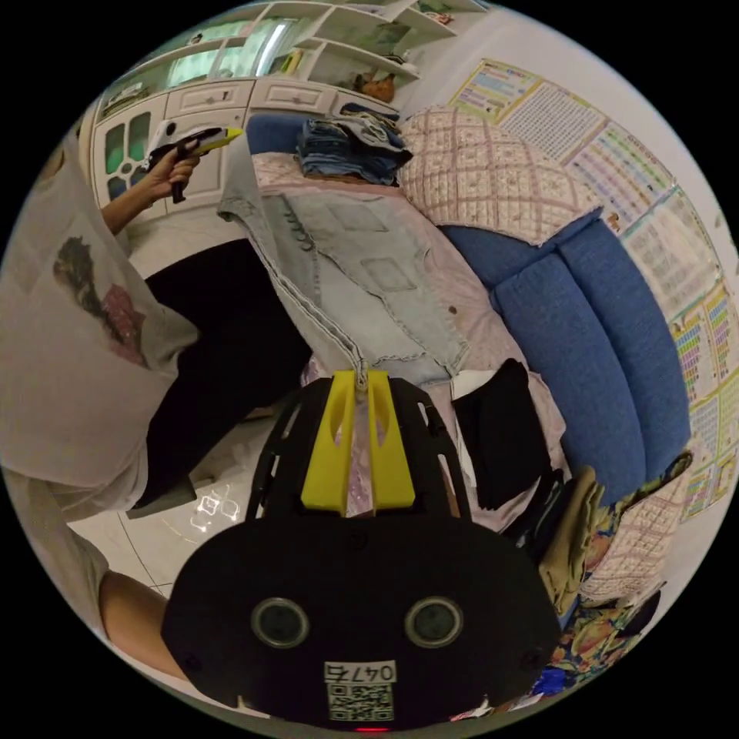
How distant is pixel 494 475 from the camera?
49.6 centimetres

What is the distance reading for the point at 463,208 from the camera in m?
0.776

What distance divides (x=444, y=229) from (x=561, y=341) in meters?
0.750

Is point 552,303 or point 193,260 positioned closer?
point 193,260

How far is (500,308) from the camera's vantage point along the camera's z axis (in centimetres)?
83.6

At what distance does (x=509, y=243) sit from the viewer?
2.379 ft

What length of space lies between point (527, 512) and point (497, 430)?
289 mm

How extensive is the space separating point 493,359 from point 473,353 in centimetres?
10.6

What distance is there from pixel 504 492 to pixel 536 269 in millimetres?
870

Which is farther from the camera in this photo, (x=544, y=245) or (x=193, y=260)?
(x=544, y=245)

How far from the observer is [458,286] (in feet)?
2.633

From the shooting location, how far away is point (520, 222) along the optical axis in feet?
2.136

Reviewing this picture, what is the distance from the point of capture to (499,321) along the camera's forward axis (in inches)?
32.97

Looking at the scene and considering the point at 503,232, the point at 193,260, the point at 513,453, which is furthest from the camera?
the point at 503,232

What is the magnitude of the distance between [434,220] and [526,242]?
0.473 m

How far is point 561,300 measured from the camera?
632mm

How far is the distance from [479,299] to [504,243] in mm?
285

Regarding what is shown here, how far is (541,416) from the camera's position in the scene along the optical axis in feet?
2.236

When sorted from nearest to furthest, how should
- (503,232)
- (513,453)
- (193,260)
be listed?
(193,260), (513,453), (503,232)

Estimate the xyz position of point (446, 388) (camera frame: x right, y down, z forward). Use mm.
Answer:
(202, 34, 575)

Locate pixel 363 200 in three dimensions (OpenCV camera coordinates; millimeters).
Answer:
(-39, -803, 810)

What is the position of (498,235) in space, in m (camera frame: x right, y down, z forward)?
(0.548, -0.605, 0.735)

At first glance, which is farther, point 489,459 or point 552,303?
point 552,303
